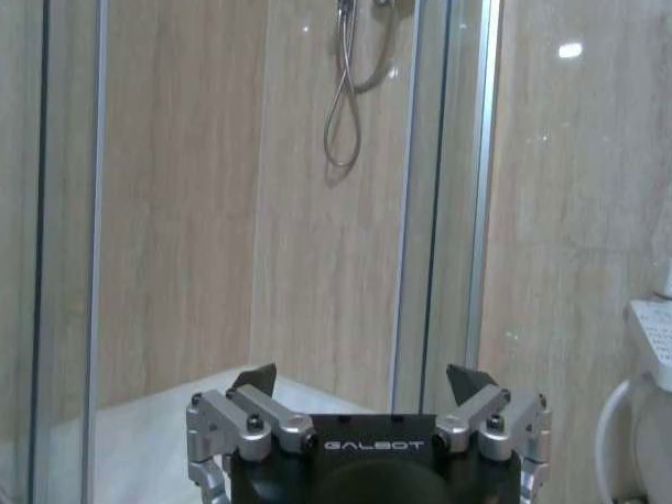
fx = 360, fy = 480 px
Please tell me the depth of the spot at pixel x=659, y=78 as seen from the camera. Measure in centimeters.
It's 82.5 centimeters away.
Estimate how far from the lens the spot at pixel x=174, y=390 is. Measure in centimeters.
About 116.0 centimeters from the camera.
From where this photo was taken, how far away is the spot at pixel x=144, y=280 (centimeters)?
About 107.1 centimeters from the camera.
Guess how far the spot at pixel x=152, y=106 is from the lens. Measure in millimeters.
It's roughly 1064 millimeters from the lens.
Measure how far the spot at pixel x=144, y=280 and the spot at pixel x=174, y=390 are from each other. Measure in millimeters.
I get 288 millimeters.
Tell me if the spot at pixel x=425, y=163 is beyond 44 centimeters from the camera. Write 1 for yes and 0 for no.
1
